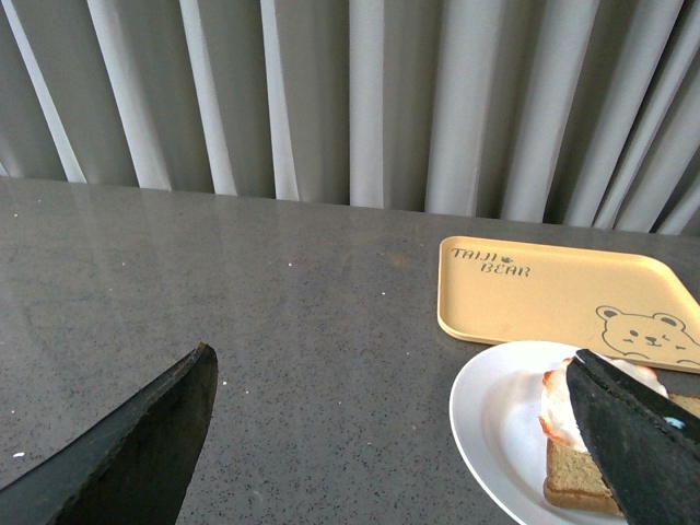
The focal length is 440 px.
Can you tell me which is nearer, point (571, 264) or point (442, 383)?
point (442, 383)

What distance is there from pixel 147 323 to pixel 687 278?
687mm

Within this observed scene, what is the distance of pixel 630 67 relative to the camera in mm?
565

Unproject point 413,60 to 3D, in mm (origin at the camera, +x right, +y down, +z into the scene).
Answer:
(94, -305, 639)

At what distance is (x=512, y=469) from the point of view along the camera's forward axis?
0.34 metres

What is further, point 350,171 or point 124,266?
point 350,171

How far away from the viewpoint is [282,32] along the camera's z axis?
0.59m

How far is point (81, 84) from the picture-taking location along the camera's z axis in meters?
0.74

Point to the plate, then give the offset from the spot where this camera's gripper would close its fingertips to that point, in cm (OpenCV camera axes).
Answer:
(492, 420), offset (11.3, 10.9, 26.9)

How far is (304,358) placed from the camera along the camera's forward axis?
1.458 feet

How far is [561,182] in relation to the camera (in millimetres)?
695

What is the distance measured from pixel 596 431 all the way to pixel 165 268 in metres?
0.59

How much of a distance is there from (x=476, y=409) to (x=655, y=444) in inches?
12.21

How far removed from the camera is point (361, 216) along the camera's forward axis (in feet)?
2.43

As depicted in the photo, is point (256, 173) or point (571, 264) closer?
point (571, 264)

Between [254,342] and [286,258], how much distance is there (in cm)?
17.7

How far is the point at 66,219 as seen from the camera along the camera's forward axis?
71.8cm

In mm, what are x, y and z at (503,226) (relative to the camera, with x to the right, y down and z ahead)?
(247, -66, 700)
